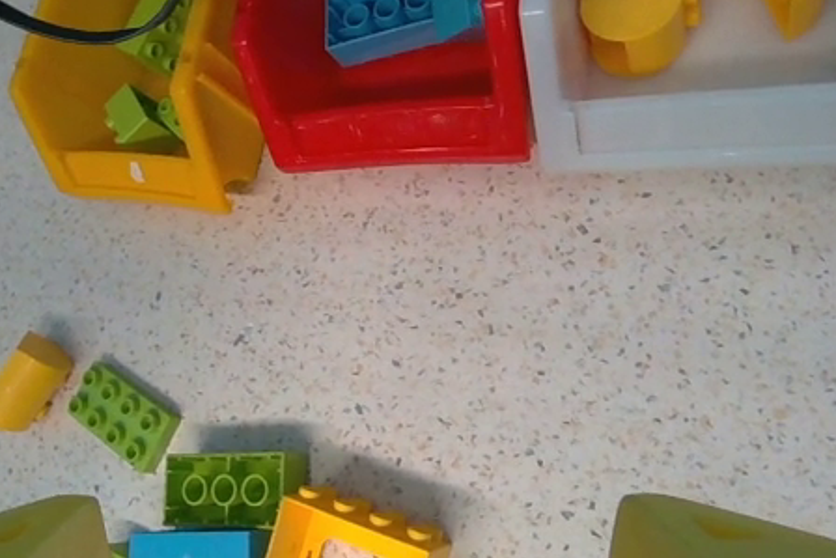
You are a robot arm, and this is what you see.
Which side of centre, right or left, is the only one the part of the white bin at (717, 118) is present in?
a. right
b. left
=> a. right
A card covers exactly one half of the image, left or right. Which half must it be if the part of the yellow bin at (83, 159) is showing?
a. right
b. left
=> a. right
